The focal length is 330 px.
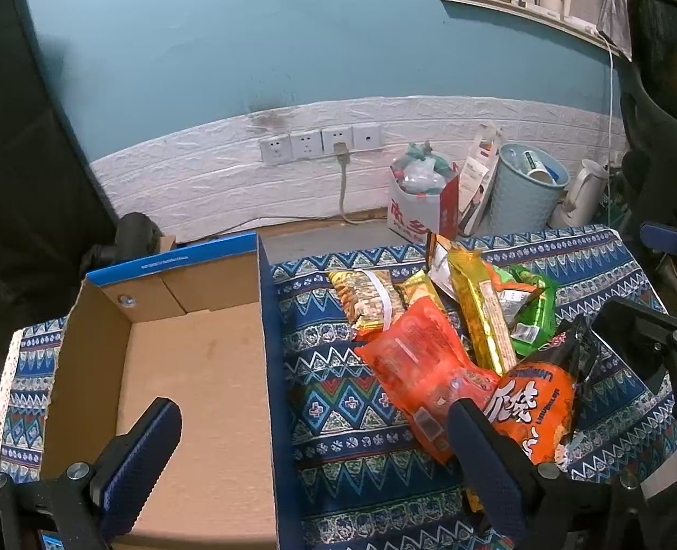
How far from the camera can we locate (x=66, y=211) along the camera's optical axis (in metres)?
0.639

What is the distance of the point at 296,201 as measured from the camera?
3.365 ft

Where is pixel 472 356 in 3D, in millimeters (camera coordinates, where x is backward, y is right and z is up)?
(-364, 160, -93)

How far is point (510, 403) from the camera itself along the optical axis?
224mm

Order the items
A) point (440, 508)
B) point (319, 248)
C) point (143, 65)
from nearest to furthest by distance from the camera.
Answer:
1. point (440, 508)
2. point (143, 65)
3. point (319, 248)

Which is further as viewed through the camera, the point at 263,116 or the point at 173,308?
the point at 263,116

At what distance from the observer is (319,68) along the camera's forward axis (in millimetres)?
734

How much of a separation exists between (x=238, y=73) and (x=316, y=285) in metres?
0.635

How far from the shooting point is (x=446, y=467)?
27.9cm

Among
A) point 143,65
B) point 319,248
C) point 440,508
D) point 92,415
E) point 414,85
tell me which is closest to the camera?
point 440,508

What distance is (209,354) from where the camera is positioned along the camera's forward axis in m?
0.376

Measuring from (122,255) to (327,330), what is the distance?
2.338 feet

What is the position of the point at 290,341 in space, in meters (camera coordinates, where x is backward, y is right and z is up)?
(-0.378, -0.055, -0.078)

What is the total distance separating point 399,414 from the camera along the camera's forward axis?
0.320 metres

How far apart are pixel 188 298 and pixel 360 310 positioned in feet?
0.710

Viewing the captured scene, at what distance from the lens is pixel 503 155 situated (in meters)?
0.898

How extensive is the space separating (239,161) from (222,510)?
862 millimetres

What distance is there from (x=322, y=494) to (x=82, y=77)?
102.9 centimetres

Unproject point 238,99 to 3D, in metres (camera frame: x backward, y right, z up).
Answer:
(-0.752, -0.248, 0.466)

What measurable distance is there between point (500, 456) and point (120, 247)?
984mm

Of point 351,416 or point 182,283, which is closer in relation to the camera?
point 351,416

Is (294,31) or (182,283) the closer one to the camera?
(182,283)

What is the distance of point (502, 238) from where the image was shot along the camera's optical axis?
473mm
